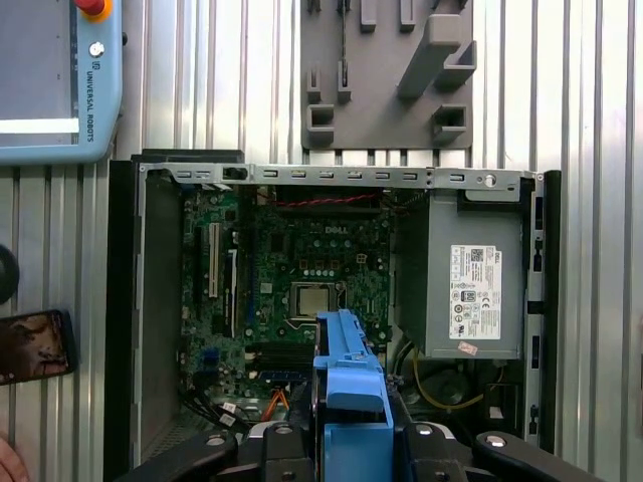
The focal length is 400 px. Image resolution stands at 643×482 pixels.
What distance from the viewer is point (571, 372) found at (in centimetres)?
48.4

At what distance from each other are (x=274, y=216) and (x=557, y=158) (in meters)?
0.353

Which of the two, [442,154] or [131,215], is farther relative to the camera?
[442,154]

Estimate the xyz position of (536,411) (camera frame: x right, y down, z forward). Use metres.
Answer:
(0.173, 0.133, 0.316)

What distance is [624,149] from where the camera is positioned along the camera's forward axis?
19.05 inches

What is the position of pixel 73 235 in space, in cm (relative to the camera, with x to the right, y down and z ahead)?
(-30.5, -1.2, 48.4)

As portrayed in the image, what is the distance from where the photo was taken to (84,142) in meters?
0.444

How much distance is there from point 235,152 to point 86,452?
423mm

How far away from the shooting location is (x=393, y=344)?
1.558ft

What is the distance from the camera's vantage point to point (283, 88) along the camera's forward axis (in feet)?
1.589

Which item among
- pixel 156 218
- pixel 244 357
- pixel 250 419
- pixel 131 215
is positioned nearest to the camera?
pixel 131 215

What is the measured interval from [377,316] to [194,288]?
21.7cm

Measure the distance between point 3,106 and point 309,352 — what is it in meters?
0.458

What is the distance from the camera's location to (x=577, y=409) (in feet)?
1.588

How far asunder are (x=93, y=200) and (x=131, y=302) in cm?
23.6

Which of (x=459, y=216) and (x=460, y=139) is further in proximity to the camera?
(x=460, y=139)

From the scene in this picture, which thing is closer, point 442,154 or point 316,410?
point 316,410

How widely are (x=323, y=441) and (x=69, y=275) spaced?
47.9 centimetres

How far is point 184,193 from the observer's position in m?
0.469

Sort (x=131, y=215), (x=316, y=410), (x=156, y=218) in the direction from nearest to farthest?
1. (x=316, y=410)
2. (x=131, y=215)
3. (x=156, y=218)

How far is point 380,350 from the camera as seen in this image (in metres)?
0.466

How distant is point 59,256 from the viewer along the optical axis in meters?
0.485

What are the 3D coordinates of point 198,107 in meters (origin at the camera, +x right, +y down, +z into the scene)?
(-0.151, -0.168, 0.484)
